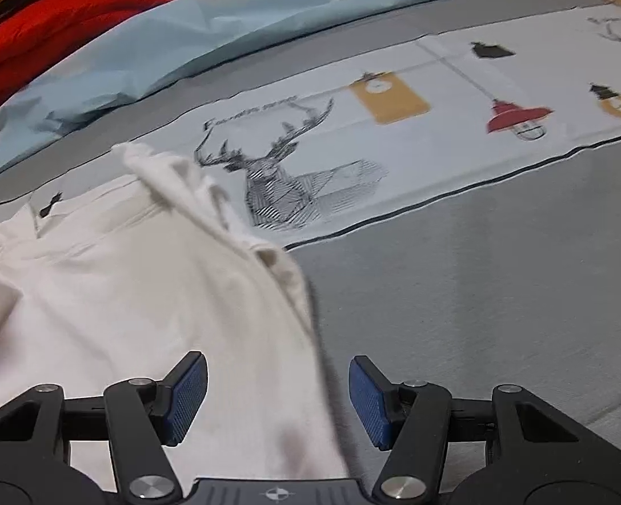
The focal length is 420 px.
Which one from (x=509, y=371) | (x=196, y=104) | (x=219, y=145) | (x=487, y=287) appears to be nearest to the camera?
(x=509, y=371)

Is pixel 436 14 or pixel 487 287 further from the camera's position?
pixel 436 14

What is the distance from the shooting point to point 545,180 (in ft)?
0.998

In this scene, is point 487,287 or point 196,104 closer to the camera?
point 487,287

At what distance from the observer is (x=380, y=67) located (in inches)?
19.75

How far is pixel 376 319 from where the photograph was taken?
0.263 m

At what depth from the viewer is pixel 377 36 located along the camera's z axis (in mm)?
580

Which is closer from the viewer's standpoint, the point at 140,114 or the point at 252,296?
the point at 252,296

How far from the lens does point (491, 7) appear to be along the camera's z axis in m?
0.587

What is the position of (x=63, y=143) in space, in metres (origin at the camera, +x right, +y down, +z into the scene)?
(-0.435, -0.198, 0.653)

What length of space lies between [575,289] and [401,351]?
0.121 meters

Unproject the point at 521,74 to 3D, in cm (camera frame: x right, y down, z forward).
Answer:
(24.6, -20.4, 42.1)

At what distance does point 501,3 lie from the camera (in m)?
0.594

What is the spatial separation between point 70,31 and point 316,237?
2.244 ft

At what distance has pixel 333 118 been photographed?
17.41 inches

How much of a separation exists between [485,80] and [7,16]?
0.939 m

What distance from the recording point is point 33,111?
67.3cm

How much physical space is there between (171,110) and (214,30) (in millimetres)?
177

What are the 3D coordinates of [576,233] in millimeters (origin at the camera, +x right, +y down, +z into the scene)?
(190, -14, 263)

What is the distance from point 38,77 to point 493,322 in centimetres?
85.8

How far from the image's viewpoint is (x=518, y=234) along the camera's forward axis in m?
0.277

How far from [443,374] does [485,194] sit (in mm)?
153

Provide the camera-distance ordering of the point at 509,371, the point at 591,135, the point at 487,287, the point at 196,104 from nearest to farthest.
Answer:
the point at 509,371, the point at 487,287, the point at 591,135, the point at 196,104
